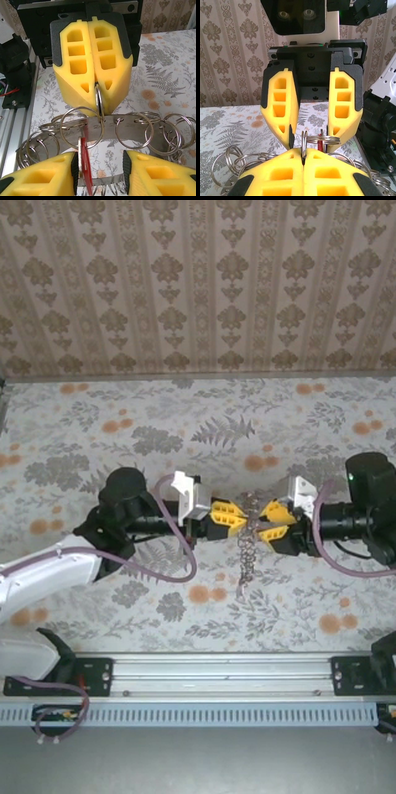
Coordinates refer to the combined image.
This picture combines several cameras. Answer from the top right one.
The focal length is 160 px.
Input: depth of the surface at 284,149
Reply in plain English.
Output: It's about 443mm away.
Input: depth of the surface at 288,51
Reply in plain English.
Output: It's about 149mm away.
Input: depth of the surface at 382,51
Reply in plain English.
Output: It's about 628mm away.
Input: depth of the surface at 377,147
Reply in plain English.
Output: It's about 399mm away.
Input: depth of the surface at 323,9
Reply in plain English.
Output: It's about 110mm away.
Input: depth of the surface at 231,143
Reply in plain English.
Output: It's about 476mm away.
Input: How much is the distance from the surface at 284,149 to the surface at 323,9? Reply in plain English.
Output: They're about 394mm apart.
